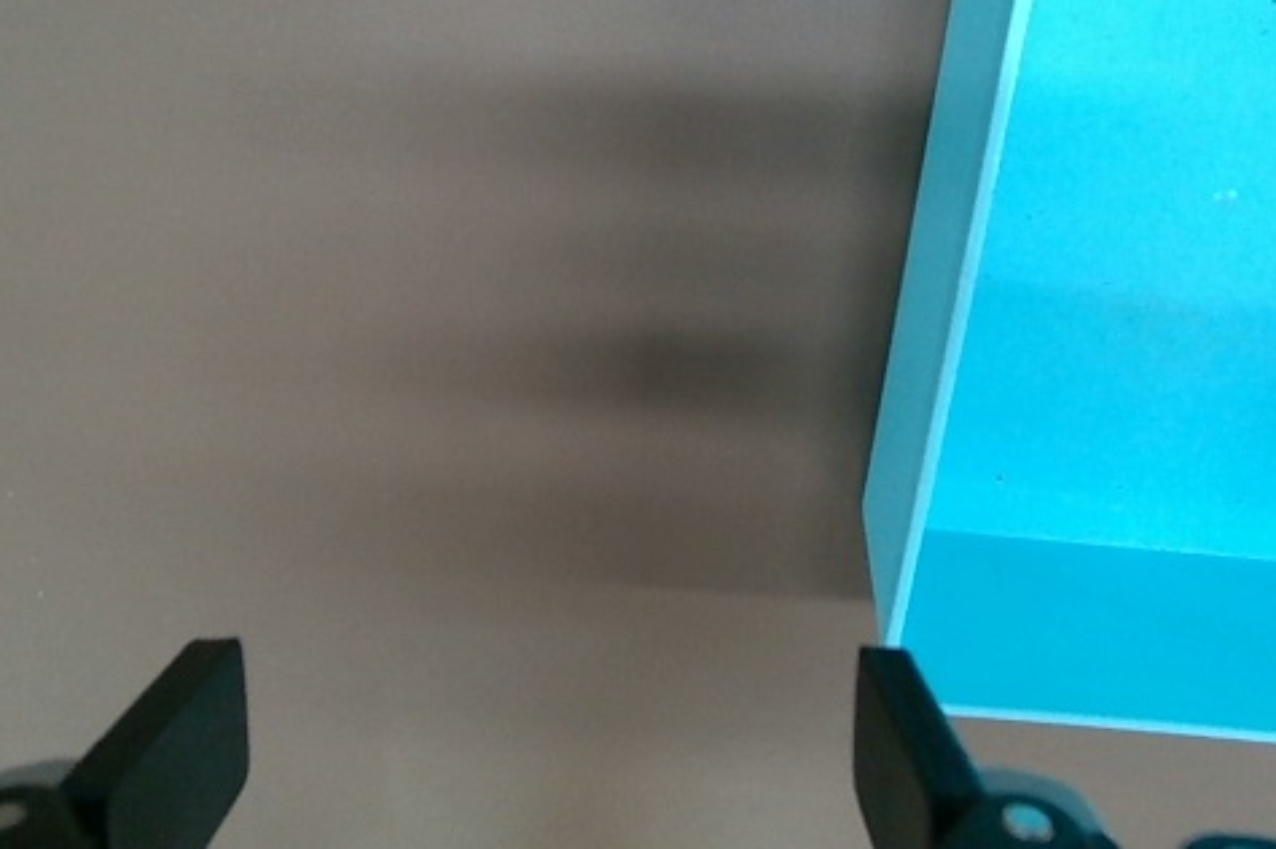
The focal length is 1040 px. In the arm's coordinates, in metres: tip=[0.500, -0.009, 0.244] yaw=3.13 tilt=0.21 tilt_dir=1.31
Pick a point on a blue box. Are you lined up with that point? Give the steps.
Blue box: pixel (1175, 479)
Where the gripper would land: (628, 249)
Offset right in the picture ≈ 0.222 m
Offset up in the picture ≈ -0.096 m
Picture right, in the arm's axes = (cos(yaw), sin(yaw)) = (cos(3.13), sin(3.13)) = (-1.000, 0.012)
Picture up, in the arm's axes = (-sin(yaw), cos(yaw)) = (-0.012, -1.000)
Move = offset right × picture right + offset up × picture up = 0.222 × (-1.000, 0.012) + (-0.096) × (-0.012, -1.000) = (-0.221, 0.099) m
Goal = tip + move = (0.500, -0.009) + (-0.221, 0.099) = (0.279, 0.090) m
Length of the move = √((-0.221)² + 0.099²) = 0.242 m
Lined up (within 0.02 m)? 0.242 ≥ 0.02, so no
